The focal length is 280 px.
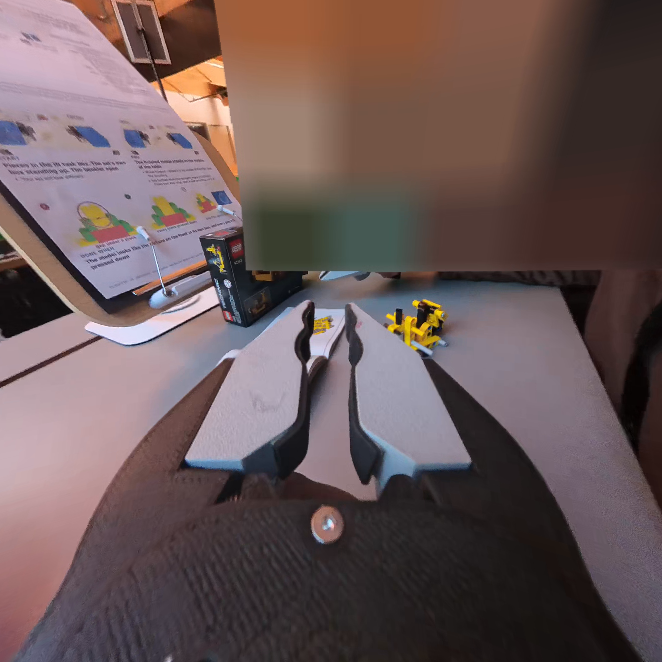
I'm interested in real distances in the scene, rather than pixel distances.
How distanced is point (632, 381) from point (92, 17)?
721.0 centimetres

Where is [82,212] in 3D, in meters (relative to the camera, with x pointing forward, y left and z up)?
(0.299, 0.268, 0.128)

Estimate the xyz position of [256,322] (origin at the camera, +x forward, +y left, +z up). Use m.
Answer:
(0.396, 0.107, 0.012)

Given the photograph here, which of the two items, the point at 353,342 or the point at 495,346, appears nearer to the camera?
the point at 353,342

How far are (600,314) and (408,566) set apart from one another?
0.359 meters

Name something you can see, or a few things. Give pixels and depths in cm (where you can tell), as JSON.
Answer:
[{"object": "exposed ceiling", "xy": [186, 77]}, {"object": "grey table", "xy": [519, 394], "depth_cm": 23.0}, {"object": "half-built yellow model", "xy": [417, 326]}]

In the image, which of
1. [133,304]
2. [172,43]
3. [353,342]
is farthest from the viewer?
[172,43]

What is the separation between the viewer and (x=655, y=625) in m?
0.116

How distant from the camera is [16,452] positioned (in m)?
0.235

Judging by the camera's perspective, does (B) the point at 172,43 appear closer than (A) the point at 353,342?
No

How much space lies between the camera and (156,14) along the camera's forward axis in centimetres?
180.8

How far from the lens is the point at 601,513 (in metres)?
0.151

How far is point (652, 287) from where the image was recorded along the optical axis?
22.4 centimetres

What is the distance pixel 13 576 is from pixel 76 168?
366 millimetres

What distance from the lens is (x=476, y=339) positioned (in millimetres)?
302

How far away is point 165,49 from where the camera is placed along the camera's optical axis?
1.878 metres

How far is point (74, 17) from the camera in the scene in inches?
16.18

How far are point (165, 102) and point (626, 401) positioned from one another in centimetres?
68.8
